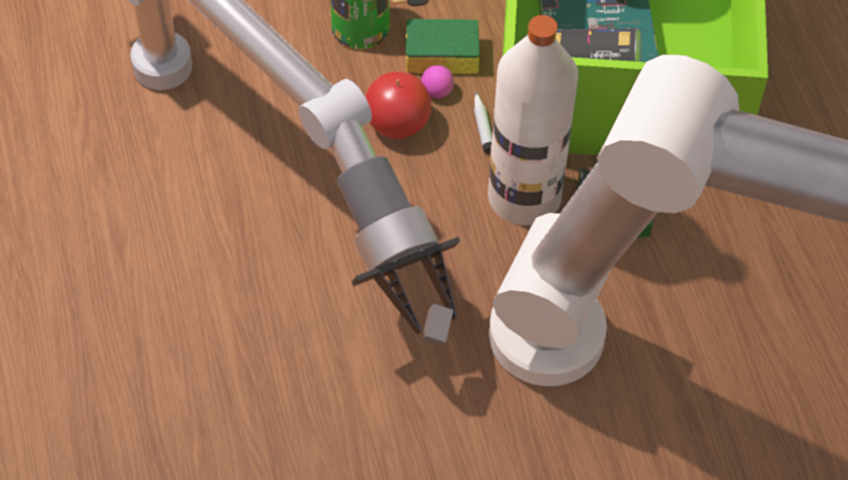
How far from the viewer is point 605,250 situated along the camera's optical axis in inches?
71.02

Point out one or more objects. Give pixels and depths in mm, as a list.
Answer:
- ball (438,81): 2213 mm
- sponge (442,45): 2241 mm

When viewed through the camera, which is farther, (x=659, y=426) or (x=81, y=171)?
(x=81, y=171)

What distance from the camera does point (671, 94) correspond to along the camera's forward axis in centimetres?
163.7

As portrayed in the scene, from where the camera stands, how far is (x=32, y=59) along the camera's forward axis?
2.27m

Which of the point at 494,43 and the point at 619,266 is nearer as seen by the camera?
the point at 619,266

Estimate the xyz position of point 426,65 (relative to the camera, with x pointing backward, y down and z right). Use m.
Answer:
(-2.250, -0.217, 0.003)

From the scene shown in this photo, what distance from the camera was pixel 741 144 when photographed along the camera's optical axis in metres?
1.64

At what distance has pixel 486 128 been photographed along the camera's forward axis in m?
2.20

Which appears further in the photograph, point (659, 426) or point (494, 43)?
point (494, 43)

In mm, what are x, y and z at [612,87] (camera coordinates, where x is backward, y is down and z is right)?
(-2088, -176, 218)

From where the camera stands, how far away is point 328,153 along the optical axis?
86.40 inches

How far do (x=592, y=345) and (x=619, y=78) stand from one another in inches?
12.26

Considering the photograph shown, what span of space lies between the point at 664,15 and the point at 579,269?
1.933 feet

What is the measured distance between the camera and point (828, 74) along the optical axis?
7.462 ft

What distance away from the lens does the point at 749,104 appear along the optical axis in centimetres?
209.6

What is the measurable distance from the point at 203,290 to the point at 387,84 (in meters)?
0.33

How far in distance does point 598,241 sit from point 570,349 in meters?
0.25
